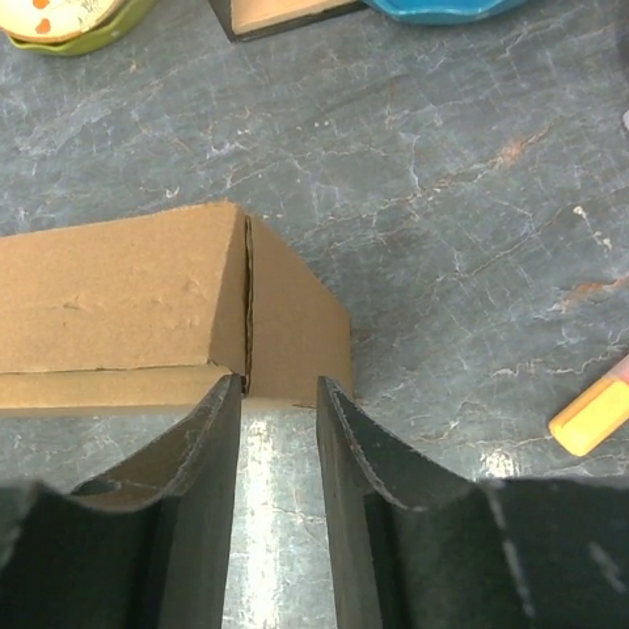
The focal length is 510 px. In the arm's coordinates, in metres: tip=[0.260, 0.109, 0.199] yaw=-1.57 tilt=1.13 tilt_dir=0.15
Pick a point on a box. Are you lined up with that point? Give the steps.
Box: pixel (125, 315)
Going straight down, the gripper lands at: (372, 416)
Error right in the picture ≈ -0.046 m
Error up in the picture ≈ 0.023 m
Picture right, in the arm's axes = (cos(yaw), sin(yaw)) = (cos(-1.57), sin(-1.57)) = (0.001, -1.000)
Picture up, in the arm's axes = (-sin(yaw), cos(yaw)) = (1.000, 0.001)
Move = error right * picture right + error up * picture up = -0.046 * (0.001, -1.000) + 0.023 * (1.000, 0.001) = (0.023, 0.046) m
New position = tip + move = (0.260, 0.109) + (0.023, 0.046) = (0.283, 0.155) m
Distance to move = sqrt(0.023^2 + 0.046^2) = 0.051 m
Lined up (within 0.02 m)? 0.051 >= 0.02, so no
